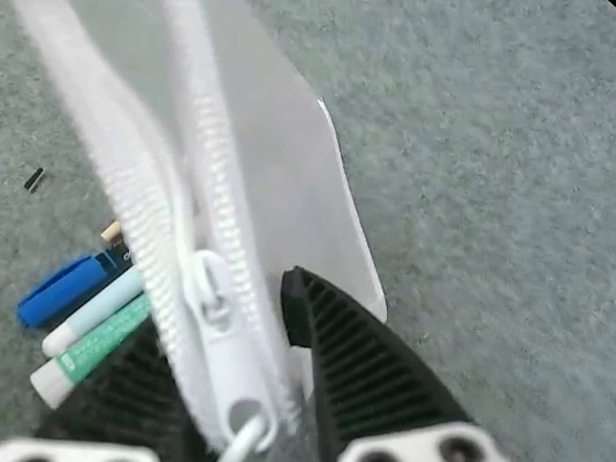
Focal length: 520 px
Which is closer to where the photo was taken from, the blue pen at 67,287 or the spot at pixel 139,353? That would be the spot at pixel 139,353.
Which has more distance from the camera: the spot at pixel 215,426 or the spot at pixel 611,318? The spot at pixel 611,318 is farther.
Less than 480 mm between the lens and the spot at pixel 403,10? Yes
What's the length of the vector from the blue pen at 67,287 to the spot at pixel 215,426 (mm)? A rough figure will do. Around 164 mm.
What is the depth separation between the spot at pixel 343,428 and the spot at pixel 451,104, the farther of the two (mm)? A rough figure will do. Around 241 mm deeper.
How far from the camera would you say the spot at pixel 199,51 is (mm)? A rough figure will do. 104 mm.
